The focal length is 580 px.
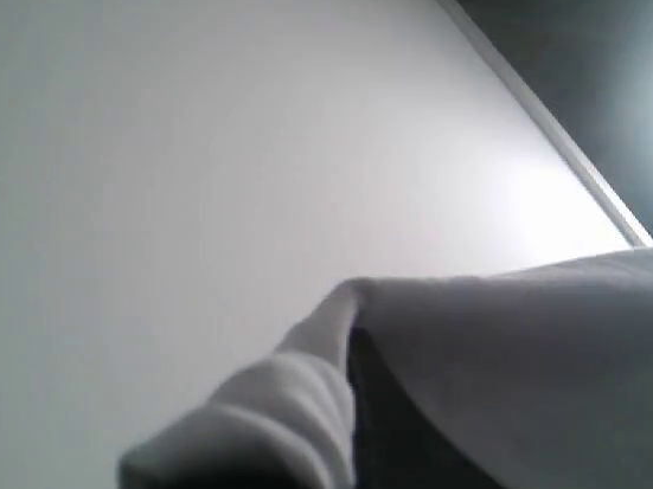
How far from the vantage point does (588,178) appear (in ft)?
4.57

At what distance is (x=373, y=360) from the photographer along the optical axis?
10.1cm

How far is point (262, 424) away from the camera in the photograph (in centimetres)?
8.2

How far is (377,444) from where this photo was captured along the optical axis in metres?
0.08

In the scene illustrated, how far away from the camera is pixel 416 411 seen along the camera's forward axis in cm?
8.6

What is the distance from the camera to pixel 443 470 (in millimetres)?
71

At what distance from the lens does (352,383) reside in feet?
0.31

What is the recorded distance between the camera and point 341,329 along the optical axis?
0.12m
